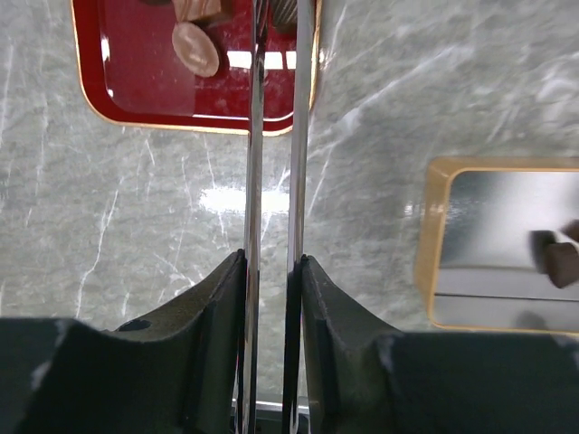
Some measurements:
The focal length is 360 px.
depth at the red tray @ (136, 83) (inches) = 10
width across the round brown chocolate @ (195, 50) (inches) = 1
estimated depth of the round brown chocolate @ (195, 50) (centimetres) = 23
